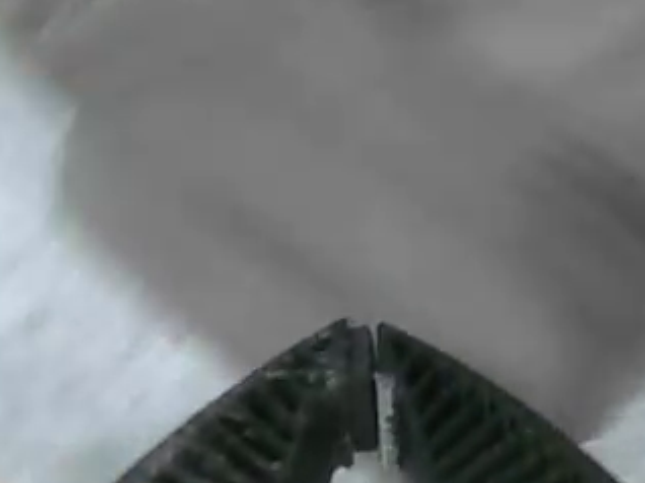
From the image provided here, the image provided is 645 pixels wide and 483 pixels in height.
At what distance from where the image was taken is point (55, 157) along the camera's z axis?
0.542ft

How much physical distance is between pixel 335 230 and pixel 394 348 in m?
0.045

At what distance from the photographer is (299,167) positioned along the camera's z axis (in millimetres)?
163

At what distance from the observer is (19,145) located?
0.165 metres

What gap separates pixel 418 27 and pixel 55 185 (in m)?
0.069

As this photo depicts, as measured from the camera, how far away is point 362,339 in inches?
5.09

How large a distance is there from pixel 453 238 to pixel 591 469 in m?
0.074

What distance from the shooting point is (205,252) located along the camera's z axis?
171 mm

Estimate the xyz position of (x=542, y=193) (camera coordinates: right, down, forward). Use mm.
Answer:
(40, -9, 163)

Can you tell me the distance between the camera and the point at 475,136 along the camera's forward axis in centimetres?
15.9

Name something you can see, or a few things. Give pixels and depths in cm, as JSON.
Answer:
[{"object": "blurred shirt", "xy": [461, 55], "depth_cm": 15.4}]

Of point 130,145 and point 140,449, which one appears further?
point 140,449

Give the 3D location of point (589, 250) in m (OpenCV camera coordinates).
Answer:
(0.049, 0.002, 0.167)

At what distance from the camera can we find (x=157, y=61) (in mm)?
157

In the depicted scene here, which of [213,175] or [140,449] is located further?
[140,449]

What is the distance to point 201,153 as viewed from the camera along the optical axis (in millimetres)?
163
